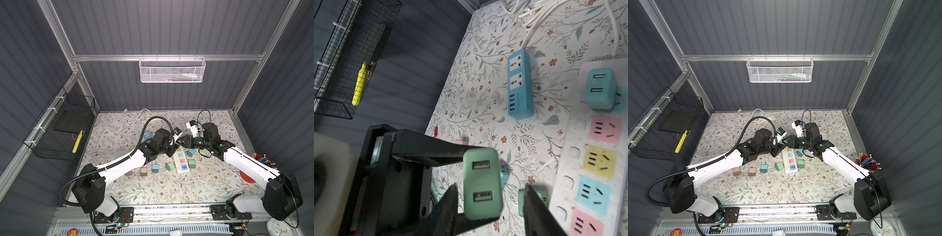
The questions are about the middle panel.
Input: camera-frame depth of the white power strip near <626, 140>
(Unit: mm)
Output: 185 mm
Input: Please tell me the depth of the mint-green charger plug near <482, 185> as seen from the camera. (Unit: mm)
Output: 95 mm
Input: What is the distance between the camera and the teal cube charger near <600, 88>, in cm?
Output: 18 cm
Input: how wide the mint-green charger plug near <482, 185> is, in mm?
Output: 25 mm
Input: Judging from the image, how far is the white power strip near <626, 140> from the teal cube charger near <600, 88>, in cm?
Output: 7 cm
